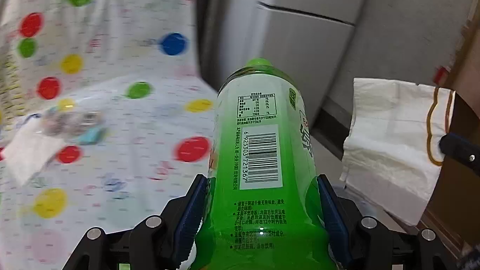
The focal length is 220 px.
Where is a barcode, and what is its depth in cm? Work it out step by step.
Position in the image: (261, 170)
Opposite edges: (241, 158), (279, 155)
Size in the image = sqrt((279 - 241)**2 + (158 - 155)**2) = 38 px
Physical size ~ 1.7 cm
Depth = focal length * physical size / size in the image = 220 * 1.7 / 38 = 9.8 cm
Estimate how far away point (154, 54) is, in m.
0.361
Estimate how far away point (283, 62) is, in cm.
61.0
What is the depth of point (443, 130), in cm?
15.1
